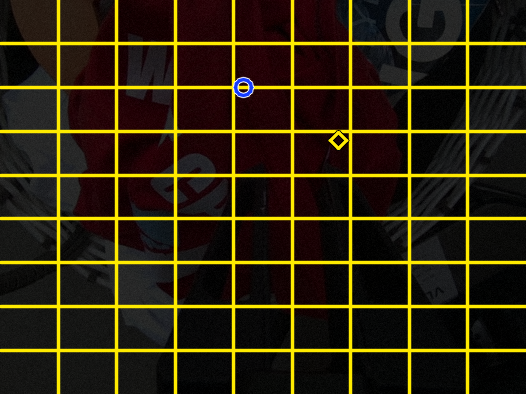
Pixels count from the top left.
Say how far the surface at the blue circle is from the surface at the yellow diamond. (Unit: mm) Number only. 43
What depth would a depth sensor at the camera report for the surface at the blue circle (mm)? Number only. 151
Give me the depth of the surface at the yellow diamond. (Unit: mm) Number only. 166
